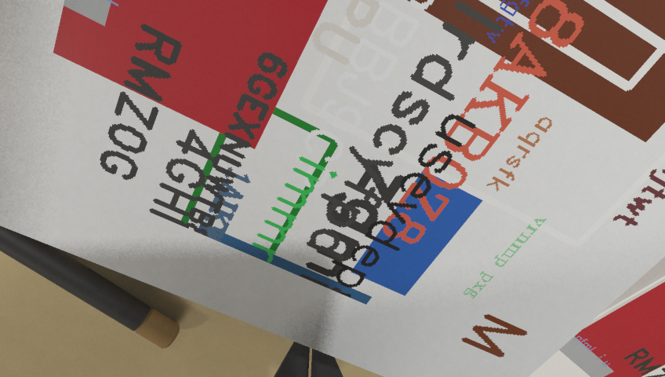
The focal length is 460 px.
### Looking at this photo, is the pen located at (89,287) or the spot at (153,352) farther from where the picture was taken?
The spot at (153,352)

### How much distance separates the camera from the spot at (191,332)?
Around 18.0 cm

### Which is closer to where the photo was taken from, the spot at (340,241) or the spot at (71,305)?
The spot at (340,241)

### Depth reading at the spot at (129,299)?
Around 16.4 cm

